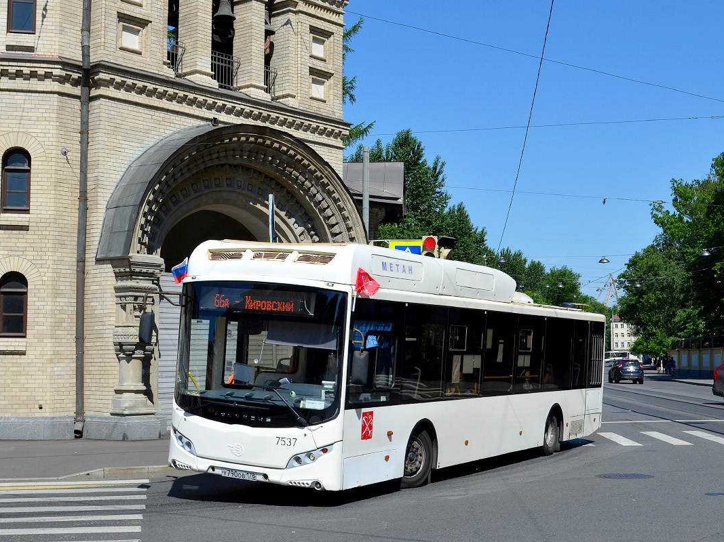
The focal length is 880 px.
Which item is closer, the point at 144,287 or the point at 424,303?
the point at 424,303

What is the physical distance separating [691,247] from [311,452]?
56.2 m

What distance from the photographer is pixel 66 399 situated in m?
17.4

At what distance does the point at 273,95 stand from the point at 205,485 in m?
13.1

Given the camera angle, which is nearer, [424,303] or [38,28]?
[424,303]

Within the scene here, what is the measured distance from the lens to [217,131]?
18906 millimetres

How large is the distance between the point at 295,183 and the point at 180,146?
173 inches

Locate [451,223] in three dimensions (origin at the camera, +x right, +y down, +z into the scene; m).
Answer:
(5.31, -2.84, 52.43)

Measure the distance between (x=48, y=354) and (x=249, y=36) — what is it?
9.19m

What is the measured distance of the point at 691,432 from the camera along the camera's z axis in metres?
19.3

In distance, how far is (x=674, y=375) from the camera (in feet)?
232

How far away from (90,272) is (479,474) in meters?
9.12

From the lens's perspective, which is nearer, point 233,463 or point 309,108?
point 233,463

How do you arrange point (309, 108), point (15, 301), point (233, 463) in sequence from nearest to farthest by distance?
point (233, 463), point (15, 301), point (309, 108)

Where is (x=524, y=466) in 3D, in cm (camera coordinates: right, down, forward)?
(256, 309, 1397)

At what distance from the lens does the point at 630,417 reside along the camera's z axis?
24084 millimetres

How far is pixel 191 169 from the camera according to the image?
62.1 ft

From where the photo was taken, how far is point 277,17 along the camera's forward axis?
73.9ft

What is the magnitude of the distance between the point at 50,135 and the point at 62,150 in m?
0.38

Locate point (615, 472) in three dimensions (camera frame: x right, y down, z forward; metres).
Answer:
(3.67, 2.92, 12.78)

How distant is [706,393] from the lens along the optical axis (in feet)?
132

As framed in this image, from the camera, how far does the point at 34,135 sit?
17.4 meters

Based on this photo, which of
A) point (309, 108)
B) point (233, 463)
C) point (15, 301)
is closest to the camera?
point (233, 463)
